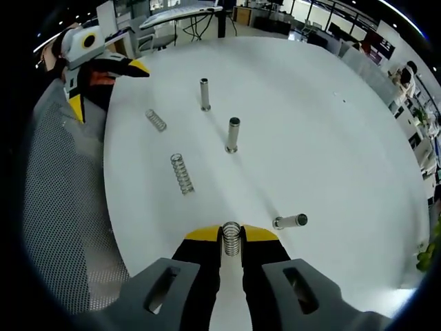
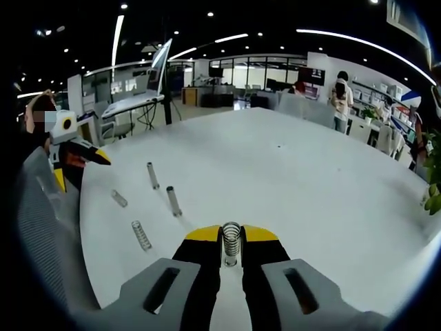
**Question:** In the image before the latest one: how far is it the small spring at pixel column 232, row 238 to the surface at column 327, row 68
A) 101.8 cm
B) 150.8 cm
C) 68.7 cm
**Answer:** C

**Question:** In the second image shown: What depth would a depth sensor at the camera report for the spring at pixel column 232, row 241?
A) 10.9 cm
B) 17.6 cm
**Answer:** A

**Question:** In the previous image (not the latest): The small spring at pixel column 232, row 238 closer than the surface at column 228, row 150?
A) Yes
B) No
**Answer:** A

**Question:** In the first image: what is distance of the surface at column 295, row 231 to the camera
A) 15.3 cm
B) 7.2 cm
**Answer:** A

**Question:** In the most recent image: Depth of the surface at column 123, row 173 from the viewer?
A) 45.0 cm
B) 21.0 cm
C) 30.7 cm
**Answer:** C

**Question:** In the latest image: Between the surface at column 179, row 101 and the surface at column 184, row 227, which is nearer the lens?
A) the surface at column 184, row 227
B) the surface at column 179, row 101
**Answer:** A

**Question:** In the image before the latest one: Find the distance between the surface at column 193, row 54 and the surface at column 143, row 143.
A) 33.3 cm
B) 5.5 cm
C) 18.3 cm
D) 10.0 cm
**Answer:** A

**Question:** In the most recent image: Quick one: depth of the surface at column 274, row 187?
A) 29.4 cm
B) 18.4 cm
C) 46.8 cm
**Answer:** A

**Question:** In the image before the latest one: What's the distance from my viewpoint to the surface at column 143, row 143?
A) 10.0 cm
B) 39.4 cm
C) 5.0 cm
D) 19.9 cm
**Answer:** D

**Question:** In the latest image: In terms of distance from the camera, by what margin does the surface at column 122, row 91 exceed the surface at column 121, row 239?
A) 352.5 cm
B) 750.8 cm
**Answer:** A

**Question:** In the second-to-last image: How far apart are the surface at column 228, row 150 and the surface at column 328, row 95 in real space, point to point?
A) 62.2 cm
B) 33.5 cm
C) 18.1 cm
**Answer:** B

